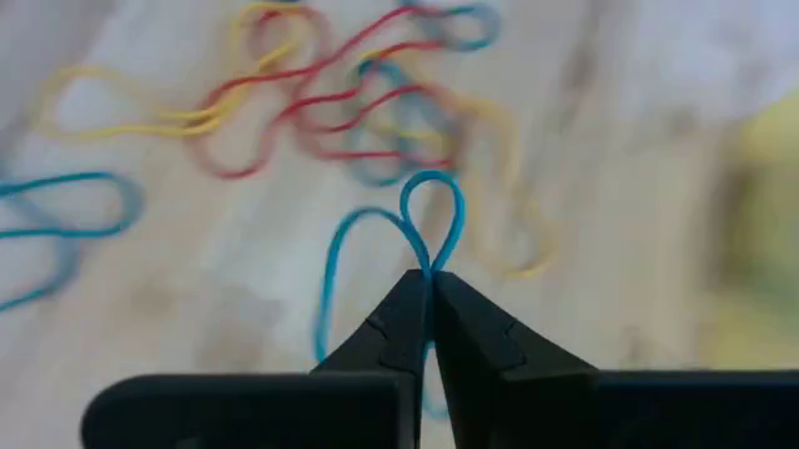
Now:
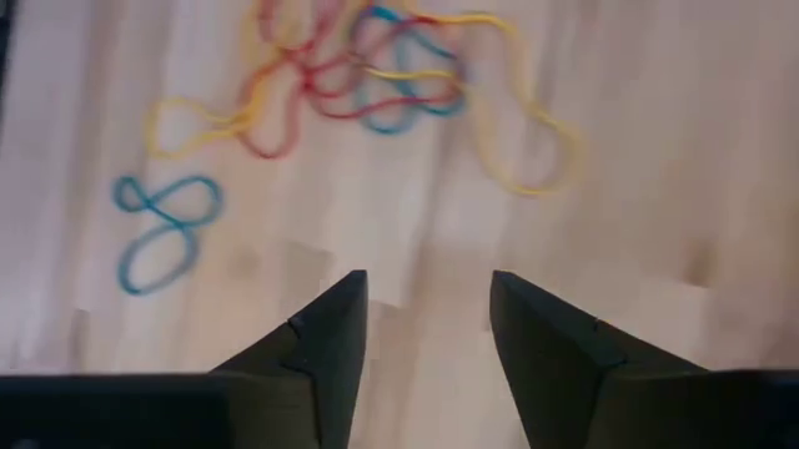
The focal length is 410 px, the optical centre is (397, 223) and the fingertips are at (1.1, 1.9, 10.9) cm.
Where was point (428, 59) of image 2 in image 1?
[428, 127]
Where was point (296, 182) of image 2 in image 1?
[252, 212]
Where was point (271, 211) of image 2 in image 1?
[209, 239]
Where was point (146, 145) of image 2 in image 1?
[34, 113]
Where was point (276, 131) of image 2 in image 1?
[240, 148]
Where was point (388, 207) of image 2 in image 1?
[363, 262]
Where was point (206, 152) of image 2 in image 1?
[132, 148]
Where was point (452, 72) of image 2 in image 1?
[448, 146]
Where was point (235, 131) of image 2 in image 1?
[182, 133]
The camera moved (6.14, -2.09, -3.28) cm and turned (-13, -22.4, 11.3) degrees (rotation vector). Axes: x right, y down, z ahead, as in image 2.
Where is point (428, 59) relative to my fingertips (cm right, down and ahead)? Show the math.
In image 1: (428, 127)
Lens distortion: small
Without the rotation = (428, 127) rotated by (13, 22.4, -11.3) degrees = (579, -20)
Parallax in x = 579 − 428 = 151 px
Pixels from centre = 579 − 397 = 182 px
Depth = (focal length × move right − pixels from centre × move ahead) / parallax = (410 × 6.14 − 182 × (-3.28)) / 151 = (2517.4 − (-596.96)) / 151 = 3114.36 / 151 = 20.6 cm
Right of the camera = (x − centre x) × depth / focal length = (428 − 397) × 20.6 / 410 = 1.6 cm
Down from the camera = (y − centre y) × depth / focal length = (59 − 223) × 20.6 / 410 = -8.2 cm
From the fingertips = (right, down, depth) − fingertips = (1.6, -8.2, 20.6) − (1.1, 1.9, 10.9) = (0.5, -10.1, 9.7) cm
Between the fingers? no
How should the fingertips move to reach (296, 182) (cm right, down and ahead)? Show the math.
In image 1: (252, 212)
Lens distortion: small
Without the rotation = (252, 212) rotated by (13, 22.4, -11.3) degrees = (408, 132)
Parallax in x = 408 − 296 = 112 px
Pixels from centre = 408 − 397 = 11 px
Depth = (focal length × move right − pixels from centre × move ahead) / parallax = (410 × 6.14 − 11 × (-3.28)) / 112 = (2517.4 − (-36.08)) / 112 = 2553.48 / 112 = 22.8 cm
Right of the camera = (x − centre x) × depth / focal length = (296 − 397) × 22.8 / 410 = -5.6 cm
Down from the camera = (y − centre y) × depth / focal length = (182 − 223) × 22.8 / 410 = -2.3 cm
From the fingertips = (right, down, depth) − fingertips = (-5.6, -2.3, 22.8) − (1.1, 1.9, 10.9) = (-6.7, -4.2, 11.9) cm
Between the fingers? no
